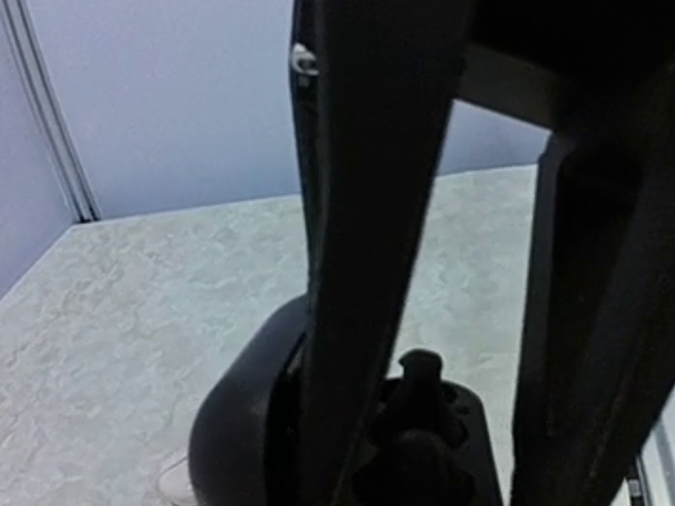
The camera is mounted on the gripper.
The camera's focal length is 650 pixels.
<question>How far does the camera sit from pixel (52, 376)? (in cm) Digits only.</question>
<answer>60</answer>
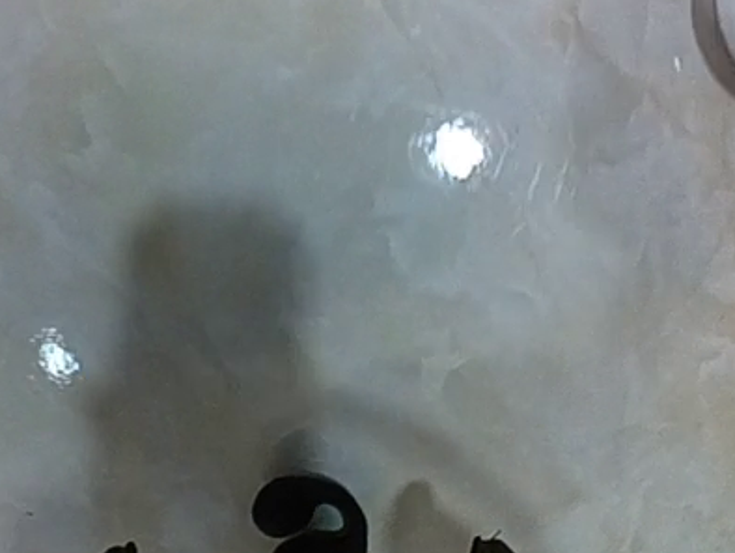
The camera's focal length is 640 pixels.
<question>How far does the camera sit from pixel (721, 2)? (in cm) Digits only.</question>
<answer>12</answer>
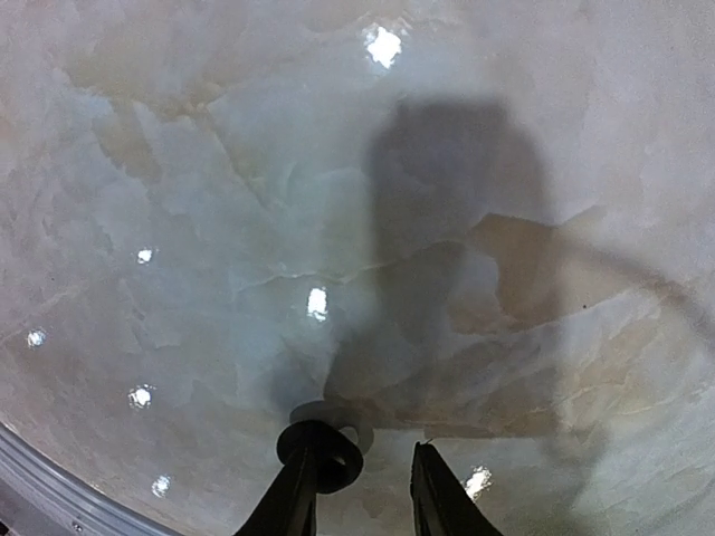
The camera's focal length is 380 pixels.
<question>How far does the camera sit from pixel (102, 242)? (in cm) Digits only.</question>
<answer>10</answer>
